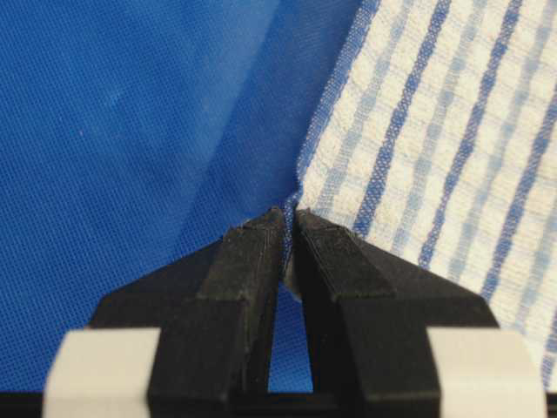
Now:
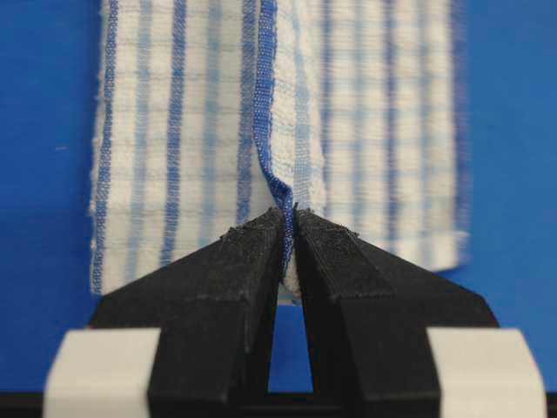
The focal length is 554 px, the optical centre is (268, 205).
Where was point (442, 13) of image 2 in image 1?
out of view
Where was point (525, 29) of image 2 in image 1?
out of view
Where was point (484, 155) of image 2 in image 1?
out of view
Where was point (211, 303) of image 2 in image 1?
on the gripper
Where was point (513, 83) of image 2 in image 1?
out of view
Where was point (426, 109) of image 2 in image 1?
out of view
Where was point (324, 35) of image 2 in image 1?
out of view
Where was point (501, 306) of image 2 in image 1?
out of view
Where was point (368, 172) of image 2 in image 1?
out of view
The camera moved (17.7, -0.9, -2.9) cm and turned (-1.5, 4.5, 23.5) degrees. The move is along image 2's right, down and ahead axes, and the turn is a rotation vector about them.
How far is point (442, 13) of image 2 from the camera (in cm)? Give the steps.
Same point in image 1: out of view, so can't triangulate
Estimated depth ~ 23.1 cm
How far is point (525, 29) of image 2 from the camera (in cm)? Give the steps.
Same point in image 1: out of view, so can't triangulate
Estimated depth ~ 24.4 cm
